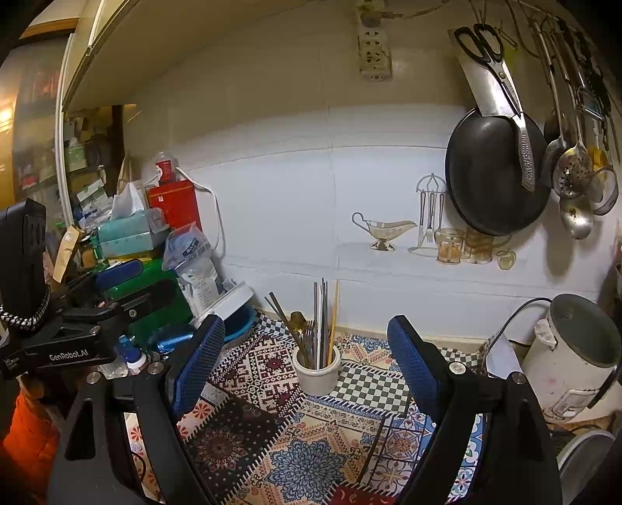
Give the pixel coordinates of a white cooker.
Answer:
(575, 357)

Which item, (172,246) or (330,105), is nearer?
(330,105)

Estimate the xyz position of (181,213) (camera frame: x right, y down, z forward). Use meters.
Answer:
(-0.356, -0.127, 0.626)

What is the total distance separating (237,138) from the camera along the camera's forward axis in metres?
0.522

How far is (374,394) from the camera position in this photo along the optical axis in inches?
17.00

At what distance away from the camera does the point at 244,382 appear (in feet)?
1.603

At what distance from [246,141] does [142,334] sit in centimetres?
56.4

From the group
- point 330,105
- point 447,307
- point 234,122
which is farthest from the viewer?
point 234,122

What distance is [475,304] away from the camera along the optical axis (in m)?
0.438

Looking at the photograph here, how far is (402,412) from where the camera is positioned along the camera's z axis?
373 mm

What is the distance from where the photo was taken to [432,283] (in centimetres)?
46.9

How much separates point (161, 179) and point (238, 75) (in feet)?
1.209

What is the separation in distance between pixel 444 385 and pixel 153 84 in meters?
0.998

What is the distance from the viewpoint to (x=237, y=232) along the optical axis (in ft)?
2.099

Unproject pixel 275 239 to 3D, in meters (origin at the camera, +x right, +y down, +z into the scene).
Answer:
(-0.071, -0.044, 0.596)

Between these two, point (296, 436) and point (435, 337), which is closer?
point (296, 436)

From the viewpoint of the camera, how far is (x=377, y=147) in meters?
0.411

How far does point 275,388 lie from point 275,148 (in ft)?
1.755

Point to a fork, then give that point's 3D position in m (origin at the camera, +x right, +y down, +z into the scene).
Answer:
(309, 340), at (0.012, 0.174, 0.478)
